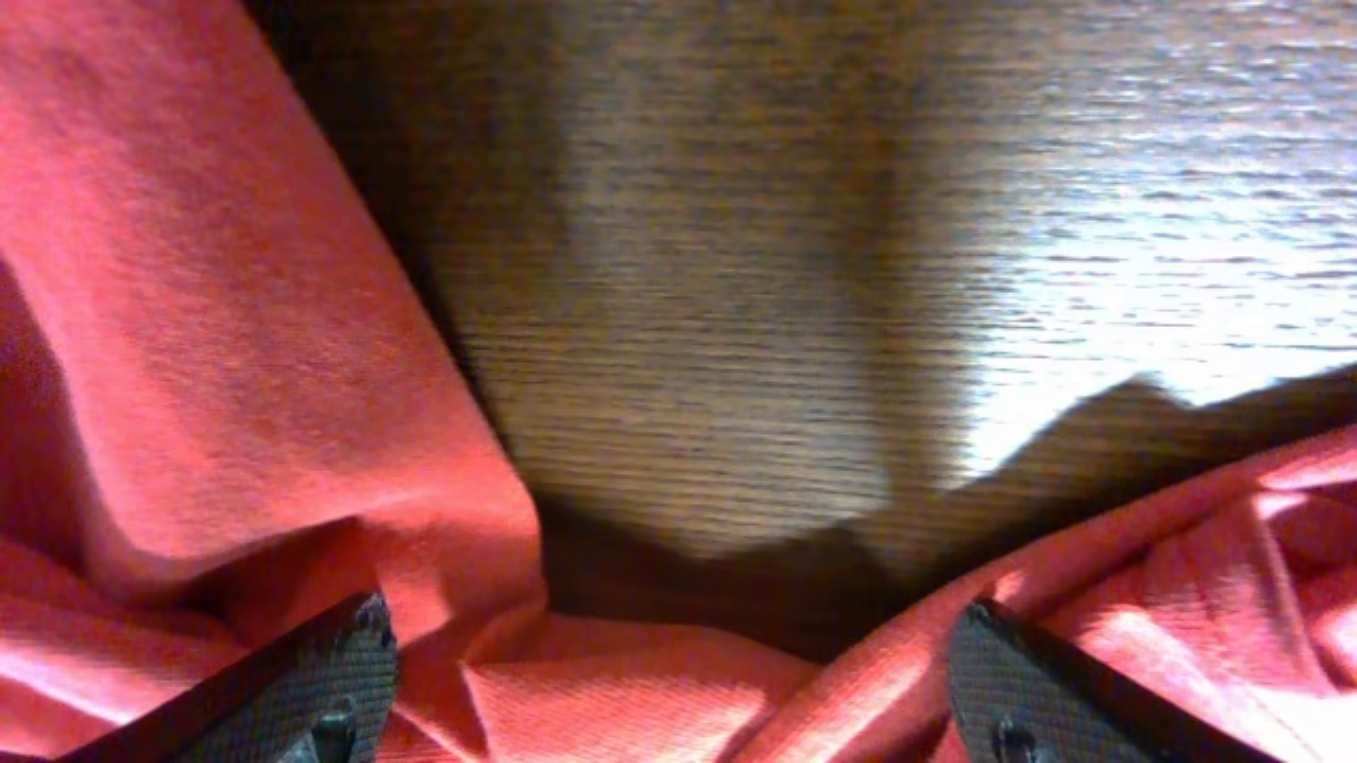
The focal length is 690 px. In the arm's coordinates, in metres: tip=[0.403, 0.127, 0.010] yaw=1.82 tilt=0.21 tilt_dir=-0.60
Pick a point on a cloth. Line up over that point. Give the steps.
Cloth: pixel (257, 469)
Where the gripper would land: (689, 538)
Gap right in the picture ~ -0.051 m
Gap up in the picture ~ 0.025 m
Picture right, in the arm's axes = (cos(yaw), sin(yaw)) = (cos(1.82), sin(1.82)) = (-0.247, 0.969)
Picture up, in the arm's axes = (-sin(yaw), cos(yaw)) = (-0.969, -0.247)
Move = gap right * picture right + gap up * picture up = -0.051 * (-0.247, 0.969) + 0.025 * (-0.969, -0.247) = (-0.012, -0.056) m
Goal = tip + move = (0.403, 0.127) + (-0.012, -0.056) = (0.391, 0.071) m
Distance to move = sqrt((-0.012)**2 + (-0.056)**2) = 0.057 m
Already lined up (within 0.02 m)? 0.057 >= 0.02, so no
